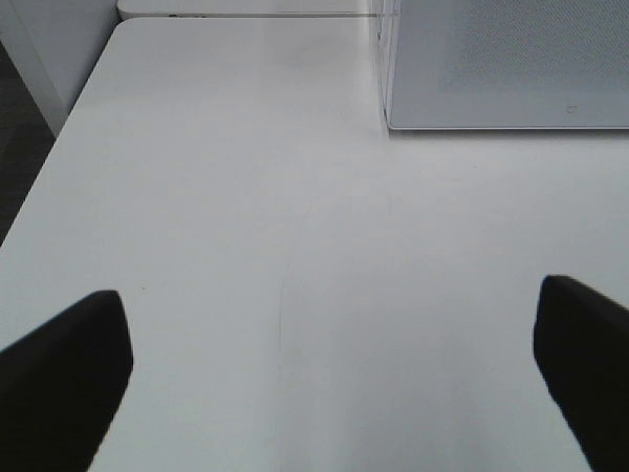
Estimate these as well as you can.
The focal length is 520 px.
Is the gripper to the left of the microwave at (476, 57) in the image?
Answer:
Yes.
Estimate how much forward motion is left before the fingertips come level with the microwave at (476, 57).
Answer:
The forward distance from the fingertips along the gripper's axis to the microwave at (476, 57) is 37.5 centimeters.
